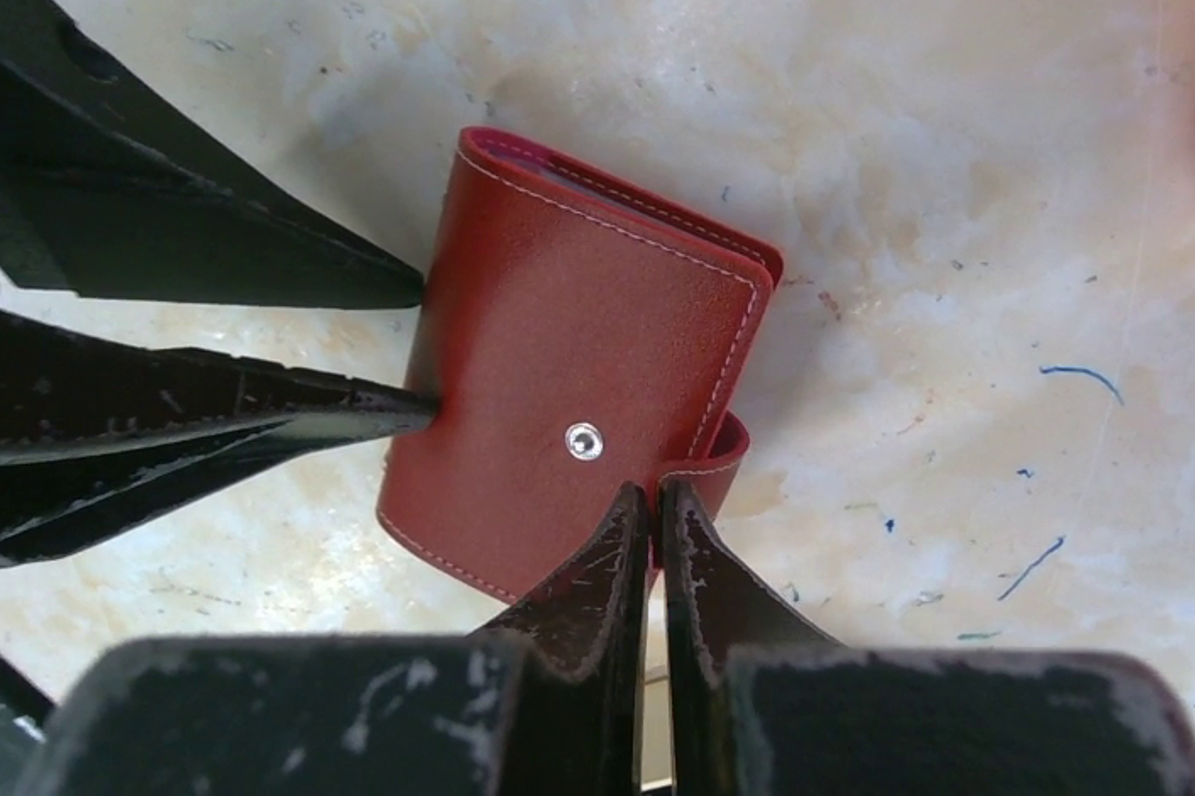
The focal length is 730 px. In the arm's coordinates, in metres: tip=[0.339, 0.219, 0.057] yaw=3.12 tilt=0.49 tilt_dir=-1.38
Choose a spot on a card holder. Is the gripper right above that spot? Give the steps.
Card holder: at (596, 292)
Spot straight below the gripper: (680, 413)
Offset right in the image ≈ -0.014 m
Offset up in the image ≈ 0.039 m
Image right, in the arm's axes = (cos(yaw), sin(yaw)) = (cos(3.12), sin(3.12)) = (-1.000, 0.022)
Image up, in the arm's axes = (-sin(yaw), cos(yaw)) = (-0.022, -1.000)
Move = offset right * image right + offset up * image up = -0.014 * (-1.000, 0.022) + 0.039 * (-0.022, -1.000) = (0.013, -0.039) m
New position = tip + move = (0.339, 0.219) + (0.013, -0.039) = (0.352, 0.180) m
Length of the move = sqrt(0.013^2 + (-0.039)^2) = 0.041 m
Lined up (within 0.02 m)? 0.041 >= 0.02, so no
